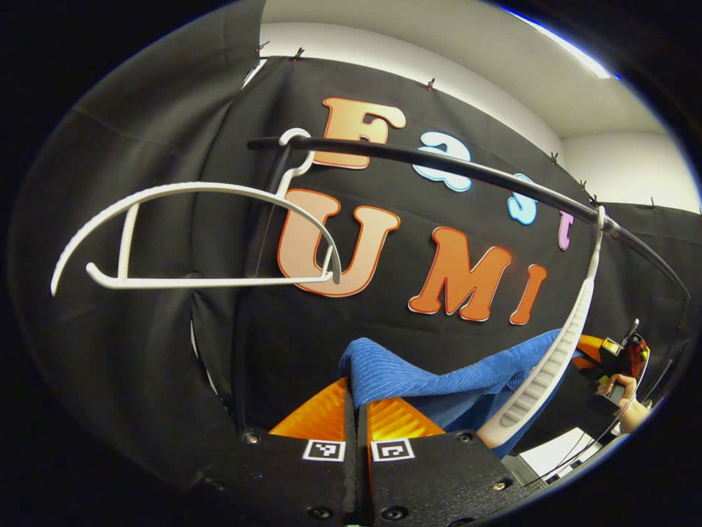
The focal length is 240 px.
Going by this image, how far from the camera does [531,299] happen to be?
0.761m

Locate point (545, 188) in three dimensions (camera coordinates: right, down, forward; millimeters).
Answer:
(176, -80, 150)

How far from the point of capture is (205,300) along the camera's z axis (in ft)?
1.853

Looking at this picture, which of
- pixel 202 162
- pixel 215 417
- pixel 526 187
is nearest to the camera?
pixel 526 187

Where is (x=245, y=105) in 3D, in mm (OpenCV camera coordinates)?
(-332, -552, 513)

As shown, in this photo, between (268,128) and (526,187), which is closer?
(526,187)

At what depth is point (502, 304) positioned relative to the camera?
0.727 m

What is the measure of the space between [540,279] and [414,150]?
3.122ft

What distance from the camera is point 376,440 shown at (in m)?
0.062

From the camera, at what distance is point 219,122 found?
491 mm

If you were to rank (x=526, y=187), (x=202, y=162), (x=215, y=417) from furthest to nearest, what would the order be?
(x=215, y=417), (x=202, y=162), (x=526, y=187)

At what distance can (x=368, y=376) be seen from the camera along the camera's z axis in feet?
0.370

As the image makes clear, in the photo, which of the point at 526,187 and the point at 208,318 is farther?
the point at 208,318

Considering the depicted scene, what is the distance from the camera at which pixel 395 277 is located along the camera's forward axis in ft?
2.117

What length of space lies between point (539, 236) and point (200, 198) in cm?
118.0

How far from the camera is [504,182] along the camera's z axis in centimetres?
16.4

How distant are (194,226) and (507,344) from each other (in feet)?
3.933

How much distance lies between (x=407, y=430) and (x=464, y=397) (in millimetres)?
99

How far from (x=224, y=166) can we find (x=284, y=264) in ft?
1.187

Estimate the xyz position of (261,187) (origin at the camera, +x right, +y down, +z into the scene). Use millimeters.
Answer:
(-245, -237, 578)

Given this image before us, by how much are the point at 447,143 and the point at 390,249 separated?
1.488 ft

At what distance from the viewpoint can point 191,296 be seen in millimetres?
537

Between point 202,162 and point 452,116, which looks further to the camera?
point 452,116
